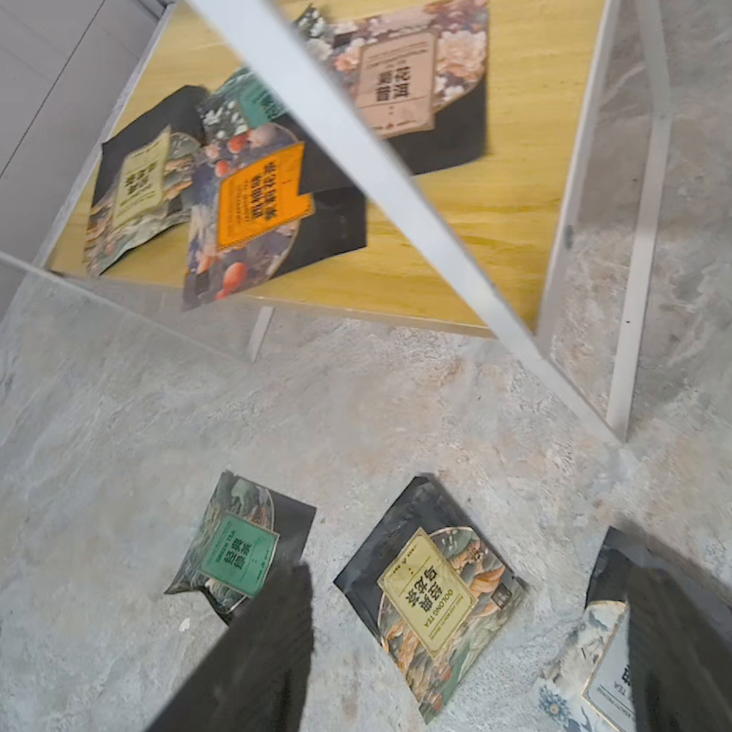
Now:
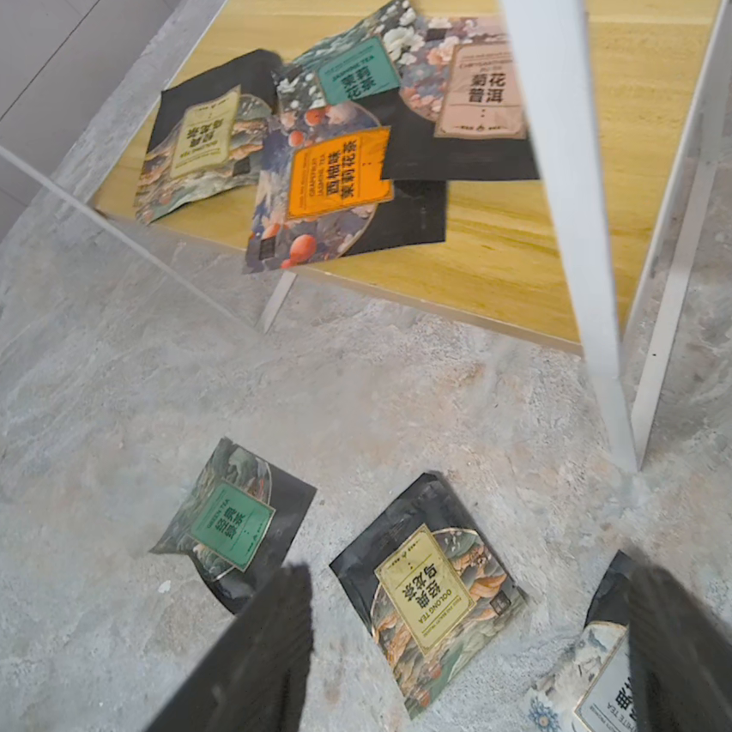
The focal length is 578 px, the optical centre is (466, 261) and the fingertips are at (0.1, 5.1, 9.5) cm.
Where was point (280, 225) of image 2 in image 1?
[212, 257]
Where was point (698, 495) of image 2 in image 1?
[686, 458]
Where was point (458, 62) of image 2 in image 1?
[365, 63]
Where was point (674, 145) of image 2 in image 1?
[578, 108]
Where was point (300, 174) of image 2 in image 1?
[227, 203]
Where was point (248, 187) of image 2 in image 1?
[182, 224]
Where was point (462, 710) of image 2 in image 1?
[475, 709]
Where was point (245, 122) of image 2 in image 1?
[175, 160]
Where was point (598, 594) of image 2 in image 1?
[595, 573]
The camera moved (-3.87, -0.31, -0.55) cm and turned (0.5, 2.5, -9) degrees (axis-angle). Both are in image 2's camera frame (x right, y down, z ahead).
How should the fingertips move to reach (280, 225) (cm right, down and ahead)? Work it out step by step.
In image 1: (212, 257)
Lens distortion: small
With the camera's turn undone = (212, 257) rotated by (-0.5, -2.5, 9) degrees = (185, 220)
Shift in x = 185 - 280 = -95 px
Pixels from centre = 185 - 466 = -281 px
Depth = (focal length × move right - pixels from centre × move ahead) / shift = (578 × (-3.87) - (-281) × (-0.55)) / (-95) = (-2236.86 - 154.55) / (-95) = -2391.41 / (-95) = 25.2 cm
Right of the camera = (x - centre x) × depth / focal length = (280 - 466) × 25.2 / 578 = -8.1 cm
Down from the camera = (y - centre y) × depth / focal length = (225 - 261) × 25.2 / 578 = -1.6 cm
Offset = (right, down, depth) - fingertips = (-8.1, -1.6, 25.2) - (0.1, 5.1, 9.5) = (-8.2, -6.7, 15.7) cm
Is that point where the fingertips would close? no
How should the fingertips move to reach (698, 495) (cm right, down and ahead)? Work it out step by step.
In image 1: (686, 458)
Lens distortion: small
With the camera's turn undone = (686, 458) rotated by (-0.5, -2.5, 9) degrees = (625, 490)
Shift in x = 625 - 698 = -73 px
Pixels from centre = 625 - 466 = 159 px
Depth = (focal length × move right - pixels from centre × move ahead) / shift = (578 × (-3.87) - 159 × (-0.55)) / (-73) = (-2236.86 - (-87.45)) / (-73) = -2149.41 / (-73) = 29.4 cm
Right of the camera ≈ 11.9 cm
Down from the camera ≈ 11.1 cm
Offset = (right, down, depth) - fingertips = (11.9, 11.1, 29.4) - (0.1, 5.1, 9.5) = (11.8, 6.0, 19.9) cm
Is that point where the fingertips would close? no
